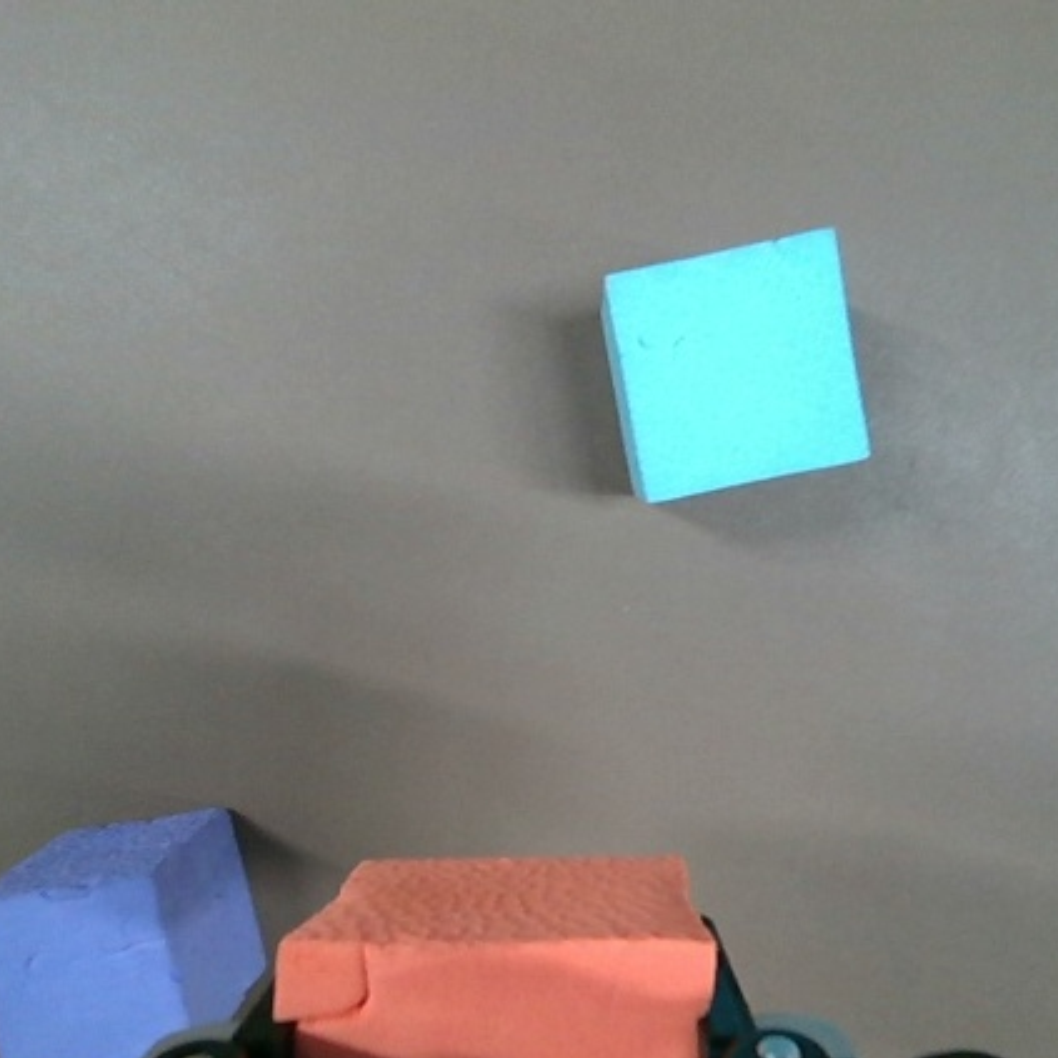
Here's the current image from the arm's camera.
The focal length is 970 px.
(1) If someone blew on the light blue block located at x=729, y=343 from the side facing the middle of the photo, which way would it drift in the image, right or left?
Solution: right
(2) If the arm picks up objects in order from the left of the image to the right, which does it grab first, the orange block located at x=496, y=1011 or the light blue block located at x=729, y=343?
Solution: the orange block
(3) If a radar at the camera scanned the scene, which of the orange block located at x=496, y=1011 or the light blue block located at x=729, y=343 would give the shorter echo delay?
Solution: the orange block
